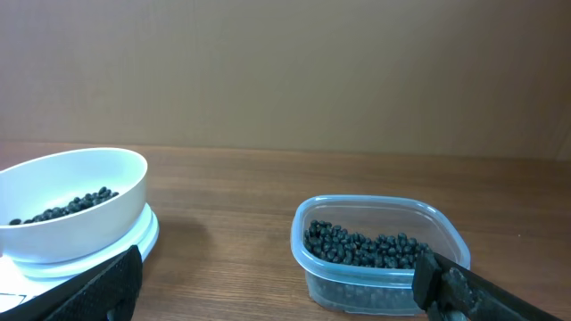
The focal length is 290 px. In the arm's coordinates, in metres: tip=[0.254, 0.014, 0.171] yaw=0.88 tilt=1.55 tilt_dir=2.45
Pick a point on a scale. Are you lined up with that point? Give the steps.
Scale: pixel (28, 279)
Where the gripper would land, going straight down: below the image
Error right in the image ≈ -0.253 m
Error up in the image ≈ 0.135 m
Image right, in the arm's axes = (cos(yaw), sin(yaw)) = (cos(0.88), sin(0.88)) = (0.637, 0.771)
Image up, in the arm's axes = (-sin(yaw), cos(yaw)) = (-0.771, 0.637)
Move = error right · image right + error up · image up = -0.253 · (0.637, 0.771) + 0.135 · (-0.771, 0.637) = (-0.265, -0.109) m
Target = tip + move = (0.254, 0.014) + (-0.265, -0.109) = (-0.011, -0.095) m
Distance to move = √((-0.265)² + (-0.109)²) = 0.287 m
Lined up (within 0.02 m)? 0.287 ≥ 0.02, so no
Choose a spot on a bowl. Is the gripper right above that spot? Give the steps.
Bowl: pixel (42, 183)
Where the gripper would land, going straight down: below the image
Error right in the image ≈ -0.298 m
Error up in the image ≈ 0.235 m
Image right, in the arm's axes = (cos(yaw), sin(yaw)) = (cos(0.88), sin(0.88)) = (0.637, 0.771)
Image up, in the arm's axes = (-sin(yaw), cos(yaw)) = (-0.771, 0.637)
Move = error right · image right + error up · image up = -0.298 · (0.637, 0.771) + 0.235 · (-0.771, 0.637) = (-0.371, -0.080) m
Target = tip + move = (0.254, 0.014) + (-0.371, -0.080) = (-0.117, -0.066) m
Distance to move = √((-0.371)² + (-0.080)²) = 0.380 m
Lined up (within 0.02 m)? 0.380 ≥ 0.02, so no
